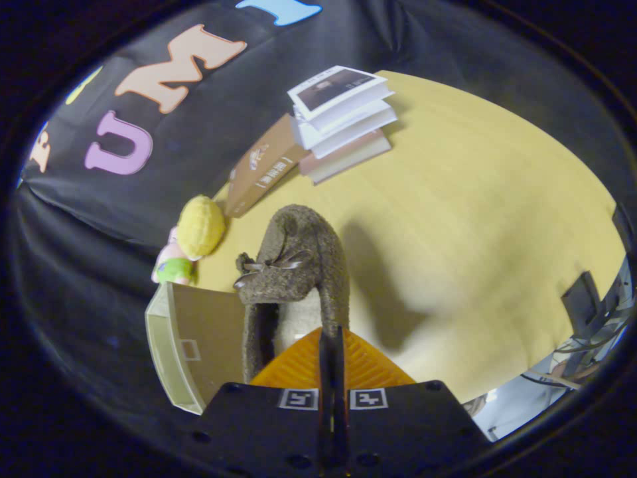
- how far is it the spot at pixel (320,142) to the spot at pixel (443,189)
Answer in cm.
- 22.7 centimeters
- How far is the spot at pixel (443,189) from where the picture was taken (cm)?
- 27.1 centimeters
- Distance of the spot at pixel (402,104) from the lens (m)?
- 0.379 meters
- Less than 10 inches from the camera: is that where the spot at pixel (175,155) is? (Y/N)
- N
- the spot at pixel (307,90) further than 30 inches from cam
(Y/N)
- N
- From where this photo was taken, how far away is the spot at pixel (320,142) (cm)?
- 35.3 centimeters
